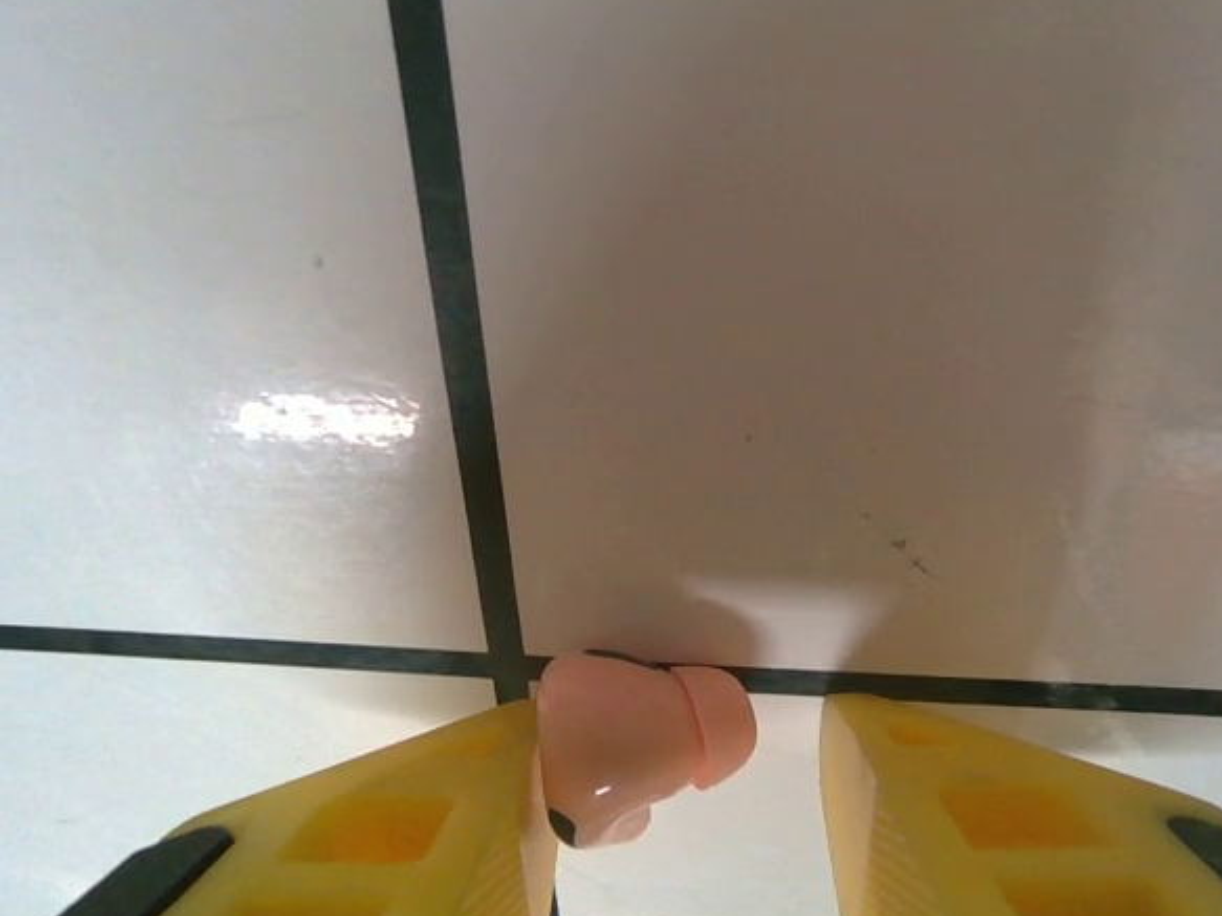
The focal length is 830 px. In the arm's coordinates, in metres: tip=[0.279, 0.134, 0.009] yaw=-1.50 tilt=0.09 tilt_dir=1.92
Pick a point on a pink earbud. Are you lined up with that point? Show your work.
Pink earbud: at (636, 730)
Going straight down, the gripper lands at: (688, 739)
Error right in the picture ≈ -0.004 m
Error up in the picture ≈ 0.009 m
Picture right, in the arm's axes = (cos(yaw), sin(yaw)) = (cos(-1.50), sin(-1.50)) = (0.071, -0.997)
Picture up, in the arm's axes = (-sin(yaw), cos(yaw)) = (0.997, 0.071)
Move = error right × picture right + error up × picture up = -0.004 × (0.071, -0.997) + 0.009 × (0.997, 0.071) = (0.009, 0.005) m
New position = tip + move = (0.279, 0.134) + (0.009, 0.005) = (0.288, 0.139) m
Length of the move = √(0.009² + 0.005²) = 0.010 m
Lined up (within 0.02 m)? 0.010 < 0.02, so yes
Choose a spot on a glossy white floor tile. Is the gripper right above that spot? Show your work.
Glossy white floor tile: at (231, 462)
Going straight down, the gripper lands at: (688, 739)
Error right in the picture ≈ -0.043 m
Error up in the picture ≈ 0.036 m
Picture right, in the arm's axes = (cos(yaw), sin(yaw)) = (cos(-1.50), sin(-1.50)) = (0.071, -0.997)
Picture up, in the arm's axes = (-sin(yaw), cos(yaw)) = (0.997, 0.071)
Move = error right × picture right + error up × picture up = -0.043 × (0.071, -0.997) + 0.036 × (0.997, 0.071) = (0.033, 0.045) m
New position = tip + move = (0.279, 0.134) + (0.033, 0.045) = (0.312, 0.179) m
Length of the move = √(0.033² + 0.045²) = 0.056 m
Lined up (within 0.02 m)? 0.056 ≥ 0.02, so no
